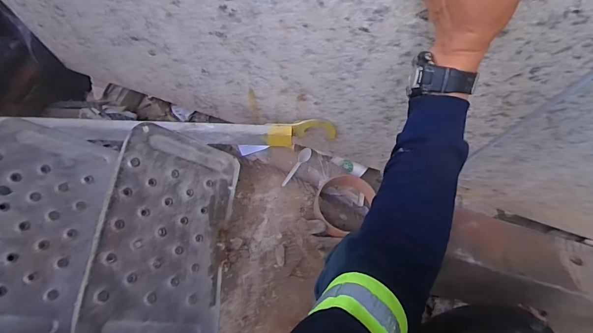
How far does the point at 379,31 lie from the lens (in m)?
0.452

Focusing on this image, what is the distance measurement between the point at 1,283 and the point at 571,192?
105.9 centimetres

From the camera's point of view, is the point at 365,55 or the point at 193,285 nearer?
the point at 365,55

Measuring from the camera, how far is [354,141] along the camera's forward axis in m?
0.766

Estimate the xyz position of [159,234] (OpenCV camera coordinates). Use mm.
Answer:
(-261, 129, 639)

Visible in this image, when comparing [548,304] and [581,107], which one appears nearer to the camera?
[581,107]

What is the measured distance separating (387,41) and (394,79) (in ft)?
0.271

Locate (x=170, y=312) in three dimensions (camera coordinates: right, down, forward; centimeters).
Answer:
(-22.6, 26.2, 60.3)

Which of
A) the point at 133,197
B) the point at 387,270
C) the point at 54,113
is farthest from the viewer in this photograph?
the point at 54,113

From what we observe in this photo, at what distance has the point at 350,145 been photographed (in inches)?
31.00

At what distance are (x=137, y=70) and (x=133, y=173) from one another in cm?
27.5

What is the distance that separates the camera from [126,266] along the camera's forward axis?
22.54 inches

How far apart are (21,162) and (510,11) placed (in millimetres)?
802

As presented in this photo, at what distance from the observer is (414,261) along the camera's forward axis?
34.5cm

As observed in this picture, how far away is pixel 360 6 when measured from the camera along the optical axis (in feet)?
1.404

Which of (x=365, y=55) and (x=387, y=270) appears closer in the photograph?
(x=387, y=270)

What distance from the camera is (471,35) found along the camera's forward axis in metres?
0.336

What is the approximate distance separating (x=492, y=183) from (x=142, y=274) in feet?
2.410

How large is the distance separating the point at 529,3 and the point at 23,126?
85.3cm

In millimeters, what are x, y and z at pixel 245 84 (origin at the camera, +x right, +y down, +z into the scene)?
(-105, -170, 695)

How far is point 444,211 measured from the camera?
1.224 ft

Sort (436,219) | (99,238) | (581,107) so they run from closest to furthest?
(436,219) → (581,107) → (99,238)

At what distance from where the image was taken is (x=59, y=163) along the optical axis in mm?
694
